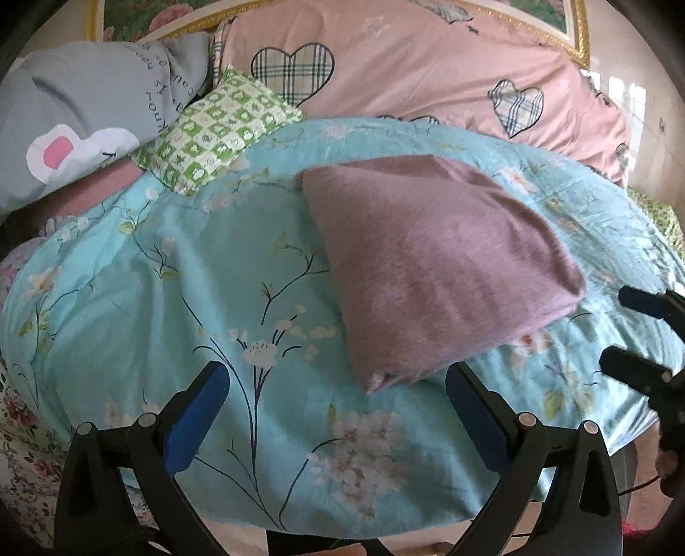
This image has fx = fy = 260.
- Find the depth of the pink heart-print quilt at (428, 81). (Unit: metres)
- Around 0.458 m
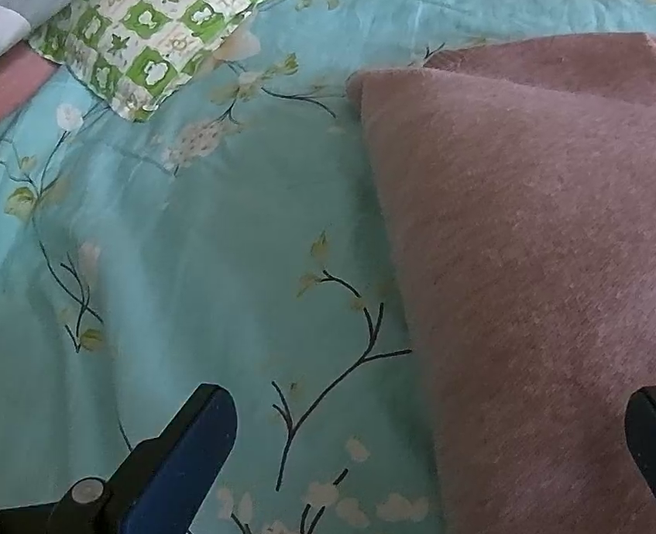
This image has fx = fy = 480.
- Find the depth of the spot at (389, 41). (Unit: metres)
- Around 0.371 m
